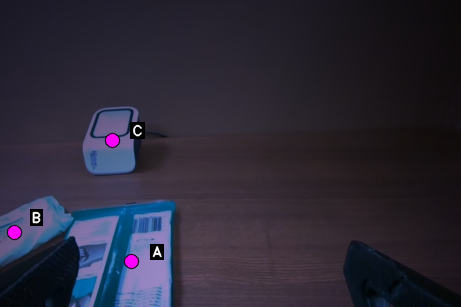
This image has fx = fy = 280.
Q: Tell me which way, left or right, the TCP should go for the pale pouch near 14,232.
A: left
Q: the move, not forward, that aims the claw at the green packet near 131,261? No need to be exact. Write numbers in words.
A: left eighty-seven millimetres and down one hundred fifty-six millimetres
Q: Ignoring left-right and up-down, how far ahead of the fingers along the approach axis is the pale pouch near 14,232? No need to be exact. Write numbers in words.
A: one hundred eighty-seven millimetres
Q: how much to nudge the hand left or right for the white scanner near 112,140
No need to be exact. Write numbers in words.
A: left one hundred seventy-five millimetres
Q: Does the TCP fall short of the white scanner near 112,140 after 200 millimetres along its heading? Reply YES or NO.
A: YES
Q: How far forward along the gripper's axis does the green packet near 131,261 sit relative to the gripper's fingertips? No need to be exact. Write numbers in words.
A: one hundred forty-seven millimetres
